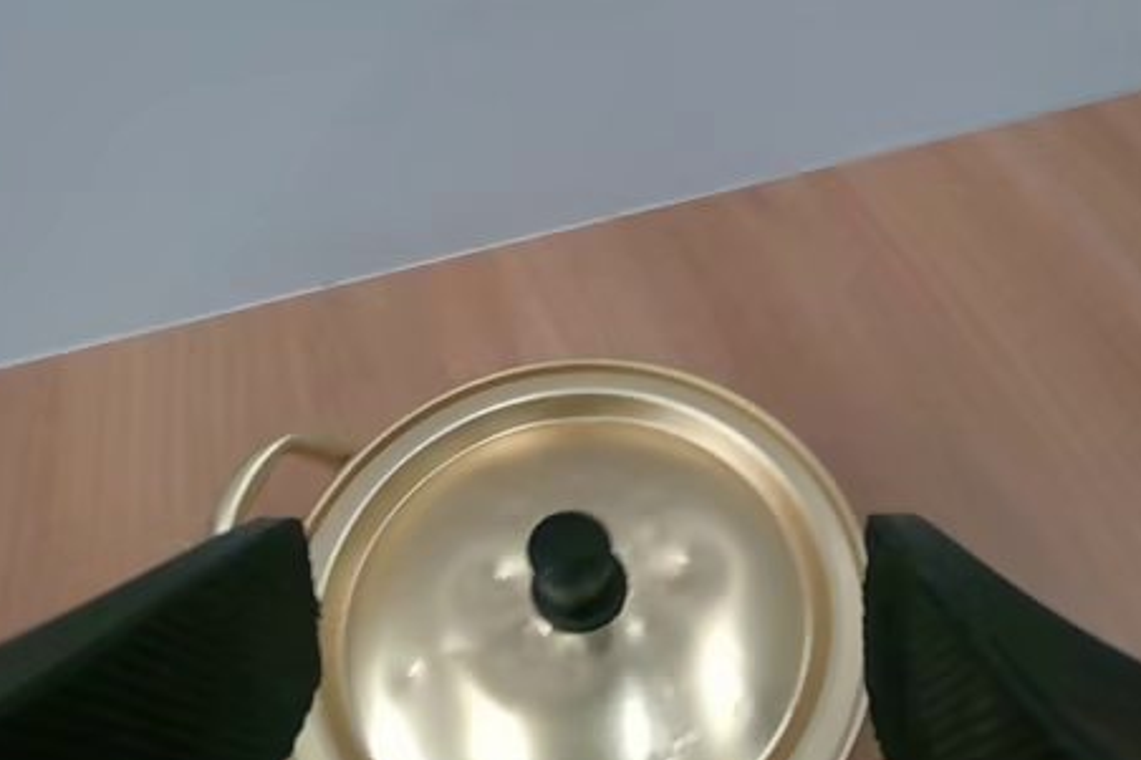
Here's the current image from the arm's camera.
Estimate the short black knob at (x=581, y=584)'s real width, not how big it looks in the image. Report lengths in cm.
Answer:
That'd be about 2.3 centimeters.
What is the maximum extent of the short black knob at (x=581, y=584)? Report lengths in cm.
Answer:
I'd say 3.4 centimeters.
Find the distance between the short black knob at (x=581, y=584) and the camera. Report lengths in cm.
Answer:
26.1 centimeters.
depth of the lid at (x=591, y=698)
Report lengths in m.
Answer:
0.262 meters, roughly.
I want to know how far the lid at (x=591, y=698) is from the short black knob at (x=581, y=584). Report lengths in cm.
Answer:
Straight line: 3.1 centimeters.
